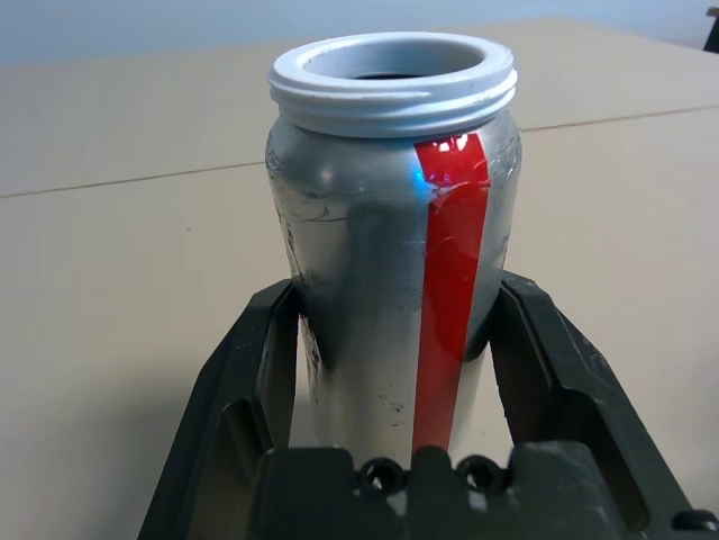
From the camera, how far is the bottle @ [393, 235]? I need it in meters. approximately 0.080 m
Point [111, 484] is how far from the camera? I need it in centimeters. approximately 15.6 cm
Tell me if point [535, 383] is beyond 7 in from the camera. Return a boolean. false
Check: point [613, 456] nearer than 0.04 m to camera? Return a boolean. false
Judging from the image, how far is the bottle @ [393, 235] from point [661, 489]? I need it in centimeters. approximately 5.4 cm
